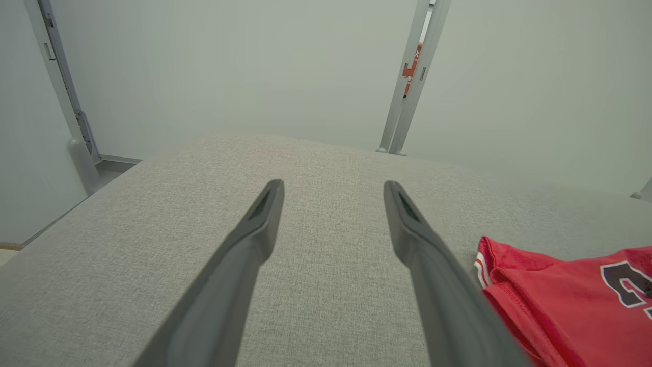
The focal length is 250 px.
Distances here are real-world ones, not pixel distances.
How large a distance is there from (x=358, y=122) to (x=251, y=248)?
751mm

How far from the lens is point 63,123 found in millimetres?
569

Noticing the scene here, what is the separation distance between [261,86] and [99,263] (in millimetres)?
638

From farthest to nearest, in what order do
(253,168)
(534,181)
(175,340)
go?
(534,181) → (253,168) → (175,340)

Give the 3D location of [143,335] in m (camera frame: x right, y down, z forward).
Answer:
(-0.135, 0.117, 0.172)

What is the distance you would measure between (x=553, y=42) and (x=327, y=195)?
2.586 ft

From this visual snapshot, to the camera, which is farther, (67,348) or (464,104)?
(464,104)

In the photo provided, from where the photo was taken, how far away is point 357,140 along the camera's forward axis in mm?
822

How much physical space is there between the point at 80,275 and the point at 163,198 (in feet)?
0.37

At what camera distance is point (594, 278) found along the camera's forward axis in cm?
22.0

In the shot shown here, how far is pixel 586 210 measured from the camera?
1.298 ft

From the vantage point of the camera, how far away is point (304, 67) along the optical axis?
0.71 metres

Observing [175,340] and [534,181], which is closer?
[175,340]

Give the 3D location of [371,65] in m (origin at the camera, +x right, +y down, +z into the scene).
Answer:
(0.123, -0.311, 0.703)

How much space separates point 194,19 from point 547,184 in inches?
36.45

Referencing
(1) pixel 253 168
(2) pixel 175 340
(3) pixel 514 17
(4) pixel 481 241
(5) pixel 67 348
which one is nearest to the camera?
(2) pixel 175 340

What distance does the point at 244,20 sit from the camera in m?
0.66

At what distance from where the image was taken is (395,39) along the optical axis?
0.67 metres

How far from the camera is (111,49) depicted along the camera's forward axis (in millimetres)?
696

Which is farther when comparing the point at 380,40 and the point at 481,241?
the point at 380,40

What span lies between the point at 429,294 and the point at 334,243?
0.20 meters

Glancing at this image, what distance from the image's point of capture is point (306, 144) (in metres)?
0.48

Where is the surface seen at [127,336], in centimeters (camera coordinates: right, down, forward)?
(-14.6, 11.7, 17.0)
